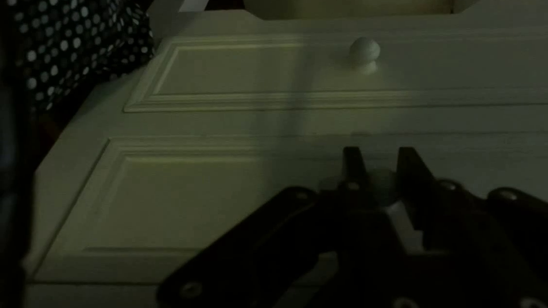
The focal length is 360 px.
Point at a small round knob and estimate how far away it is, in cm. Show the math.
Position in the image: (366, 47)
Edges: (360, 69), (367, 37)
Size in the image = sqrt((367 - 360)**2 + (69 - 37)**2) = 33 px
Real size ~ 2.0 cm
Distance = focal length * real size / size in the image = 360 * 2.0 / 33 = 21.8 cm
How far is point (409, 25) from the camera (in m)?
0.26
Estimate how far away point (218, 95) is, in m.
0.22
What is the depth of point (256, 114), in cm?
21.0
